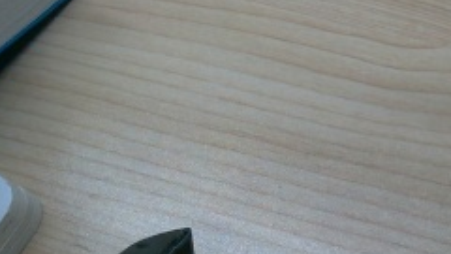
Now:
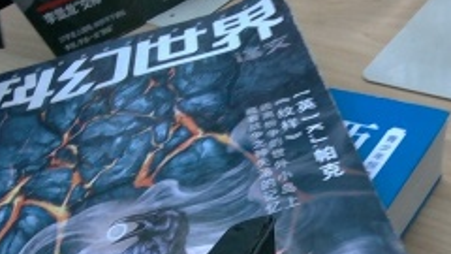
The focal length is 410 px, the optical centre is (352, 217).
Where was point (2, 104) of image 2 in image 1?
out of view
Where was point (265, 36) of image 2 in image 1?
out of view
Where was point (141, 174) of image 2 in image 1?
out of view
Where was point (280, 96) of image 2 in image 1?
out of view
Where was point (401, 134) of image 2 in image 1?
out of view
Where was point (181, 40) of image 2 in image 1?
out of view
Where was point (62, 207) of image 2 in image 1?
out of view
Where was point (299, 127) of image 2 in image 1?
out of view
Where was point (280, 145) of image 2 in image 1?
out of view
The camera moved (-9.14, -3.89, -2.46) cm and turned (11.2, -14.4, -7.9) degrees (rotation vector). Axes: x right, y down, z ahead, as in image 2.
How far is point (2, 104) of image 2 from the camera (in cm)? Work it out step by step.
Same point in image 1: out of view, so can't triangulate
Depth ≈ 20.8 cm
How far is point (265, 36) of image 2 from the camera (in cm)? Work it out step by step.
Same point in image 1: out of view, so can't triangulate
Depth ≈ 20.8 cm
